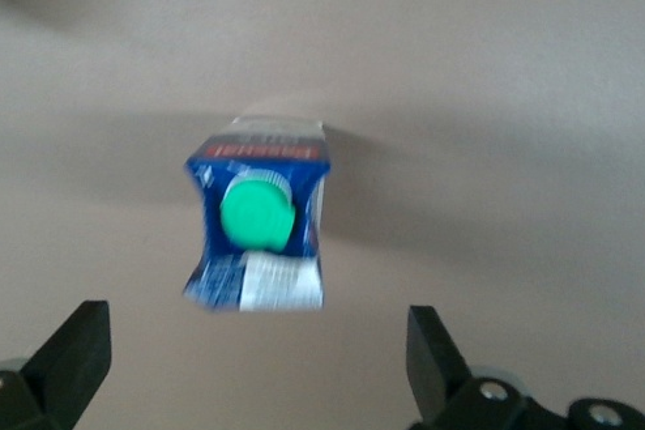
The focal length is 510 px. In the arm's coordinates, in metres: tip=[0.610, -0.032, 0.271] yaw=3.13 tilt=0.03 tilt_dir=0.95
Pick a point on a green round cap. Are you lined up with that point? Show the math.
Green round cap: pixel (256, 208)
Going straight down, the gripper lands at: (272, 256)
Gap right in the picture ≈ -0.006 m
Gap up in the picture ≈ 0.024 m
Picture right, in the arm's axes = (cos(yaw), sin(yaw)) = (cos(3.13), sin(3.13)) = (-1.000, 0.012)
Picture up, in the arm's axes = (-sin(yaw), cos(yaw)) = (-0.012, -1.000)
Move = gap right × picture right + gap up × picture up = -0.006 × (-1.000, 0.012) + 0.024 × (-0.012, -1.000) = (0.006, -0.024) m
Target = tip + move = (0.610, -0.032) + (0.006, -0.024) = (0.616, -0.056) m
Length of the move = √(0.006² + (-0.024)²) = 0.025 m
Lined up (within 0.02 m)? 0.025 ≥ 0.02, so no
